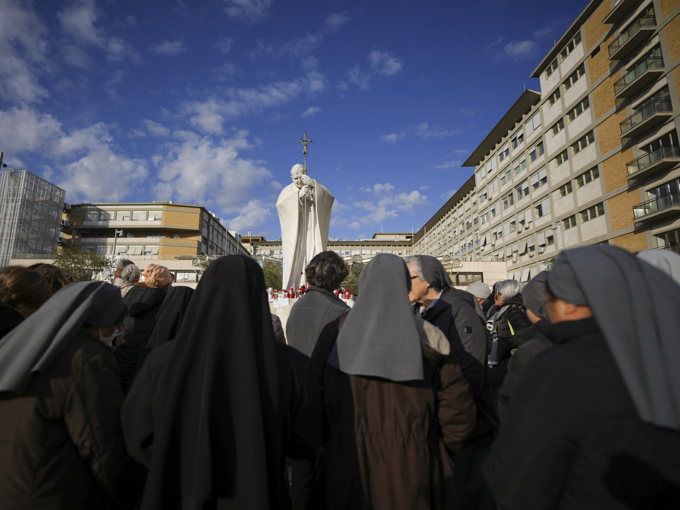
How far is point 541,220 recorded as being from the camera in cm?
3672

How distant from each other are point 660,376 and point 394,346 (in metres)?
1.02

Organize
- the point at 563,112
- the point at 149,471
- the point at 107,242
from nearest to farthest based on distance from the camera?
the point at 149,471 < the point at 563,112 < the point at 107,242

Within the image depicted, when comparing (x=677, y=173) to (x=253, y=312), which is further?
(x=677, y=173)

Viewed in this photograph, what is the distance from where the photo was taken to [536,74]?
37.2 m

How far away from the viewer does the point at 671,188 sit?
75.9 ft

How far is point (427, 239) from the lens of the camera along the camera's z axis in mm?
77857

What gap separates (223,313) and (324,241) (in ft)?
36.4

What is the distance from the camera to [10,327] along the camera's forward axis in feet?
6.40

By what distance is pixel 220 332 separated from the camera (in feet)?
5.53

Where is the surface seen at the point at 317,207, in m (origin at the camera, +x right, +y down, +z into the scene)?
(-0.77, -1.59, 12.41)

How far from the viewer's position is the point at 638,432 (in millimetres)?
1141

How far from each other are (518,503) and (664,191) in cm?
2978

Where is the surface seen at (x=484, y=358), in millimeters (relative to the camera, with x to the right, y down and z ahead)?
(1022, 739, 2708)

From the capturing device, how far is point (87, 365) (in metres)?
1.66

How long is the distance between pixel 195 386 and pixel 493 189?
166 feet

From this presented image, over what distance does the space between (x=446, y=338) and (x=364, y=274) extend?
543 mm

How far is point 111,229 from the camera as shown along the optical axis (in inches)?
2348

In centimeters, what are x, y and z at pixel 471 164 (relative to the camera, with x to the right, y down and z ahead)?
(1856, -1294, 5409)

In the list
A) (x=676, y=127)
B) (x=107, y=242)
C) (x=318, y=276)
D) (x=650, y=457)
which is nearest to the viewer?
(x=650, y=457)

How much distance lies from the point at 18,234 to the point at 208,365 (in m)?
63.6

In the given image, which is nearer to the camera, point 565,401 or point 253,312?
point 565,401

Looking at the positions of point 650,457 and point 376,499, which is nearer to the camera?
point 650,457
